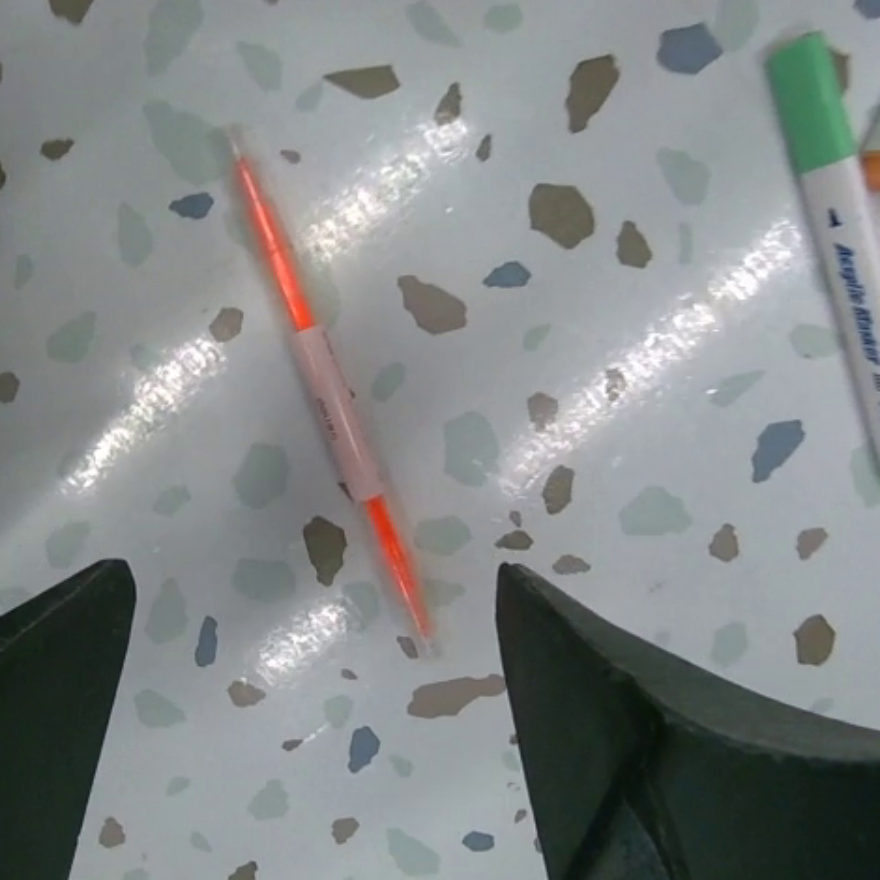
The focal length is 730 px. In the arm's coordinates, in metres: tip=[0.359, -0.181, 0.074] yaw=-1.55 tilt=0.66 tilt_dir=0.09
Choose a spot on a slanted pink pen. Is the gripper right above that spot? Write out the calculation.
Slanted pink pen: pixel (322, 384)
Going straight down, the gripper lands at: (332, 502)
Offset right in the picture ≈ -0.002 m
Offset up in the picture ≈ 0.034 m
Picture right, in the arm's axes = (cos(yaw), sin(yaw)) = (cos(-1.55), sin(-1.55)) = (0.021, -1.000)
Picture up, in the arm's axes = (-sin(yaw), cos(yaw)) = (1.000, 0.021)
Move = offset right · picture right + offset up · picture up = -0.002 · (0.021, -1.000) + 0.034 · (1.000, 0.021) = (0.034, 0.003) m
New position = tip + move = (0.359, -0.181) + (0.034, 0.003) = (0.393, -0.178) m
Distance to move = √(0.034² + 0.003²) = 0.034 m
Lined up (within 0.02 m)? 0.034 ≥ 0.02, so no
